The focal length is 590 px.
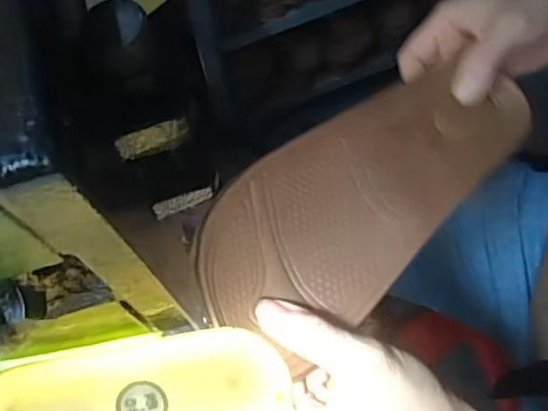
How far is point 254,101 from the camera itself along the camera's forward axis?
1.192 metres

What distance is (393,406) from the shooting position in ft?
0.854

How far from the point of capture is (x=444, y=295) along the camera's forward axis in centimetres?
55.1

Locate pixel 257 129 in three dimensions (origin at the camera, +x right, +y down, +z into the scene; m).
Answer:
(-0.036, -0.162, 1.256)

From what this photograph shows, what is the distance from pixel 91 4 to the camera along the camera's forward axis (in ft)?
0.446

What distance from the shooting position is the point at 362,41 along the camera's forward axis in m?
1.161

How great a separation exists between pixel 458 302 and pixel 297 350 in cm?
31.2

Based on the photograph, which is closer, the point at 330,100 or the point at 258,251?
the point at 258,251

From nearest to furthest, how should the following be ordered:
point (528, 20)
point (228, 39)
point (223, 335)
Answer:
point (223, 335)
point (528, 20)
point (228, 39)

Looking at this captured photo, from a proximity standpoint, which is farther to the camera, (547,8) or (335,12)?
(335,12)

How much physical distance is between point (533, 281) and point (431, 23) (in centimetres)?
26.3

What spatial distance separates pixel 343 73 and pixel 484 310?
807mm

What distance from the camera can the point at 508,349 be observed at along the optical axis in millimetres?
532

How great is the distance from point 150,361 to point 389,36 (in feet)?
3.763

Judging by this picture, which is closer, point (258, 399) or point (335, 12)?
point (258, 399)

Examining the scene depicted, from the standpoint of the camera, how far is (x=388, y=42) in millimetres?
1206

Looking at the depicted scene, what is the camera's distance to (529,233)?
53.7 centimetres

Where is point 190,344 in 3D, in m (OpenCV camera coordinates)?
(-0.021, 0.035, 0.150)

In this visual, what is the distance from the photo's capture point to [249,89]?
3.784 feet

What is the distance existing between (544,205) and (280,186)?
324 millimetres

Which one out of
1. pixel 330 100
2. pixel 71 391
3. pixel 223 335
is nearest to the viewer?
pixel 71 391

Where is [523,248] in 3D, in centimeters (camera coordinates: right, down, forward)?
(22.8, 3.9, 53.6)

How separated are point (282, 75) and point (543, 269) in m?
0.755
